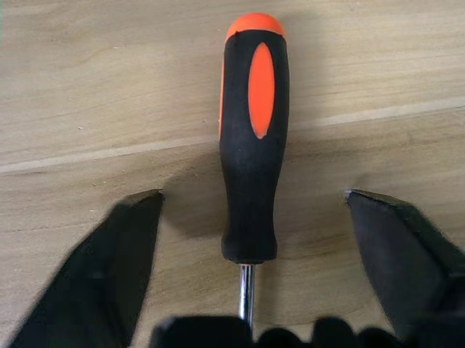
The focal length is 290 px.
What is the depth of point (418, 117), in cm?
11.4
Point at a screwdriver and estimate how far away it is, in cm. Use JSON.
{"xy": [254, 99], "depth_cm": 9.2}
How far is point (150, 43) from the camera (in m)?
0.117
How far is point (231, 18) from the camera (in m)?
0.118
